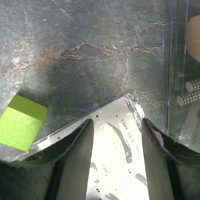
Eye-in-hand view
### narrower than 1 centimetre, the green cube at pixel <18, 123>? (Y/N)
N

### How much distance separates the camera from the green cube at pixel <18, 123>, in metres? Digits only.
0.111

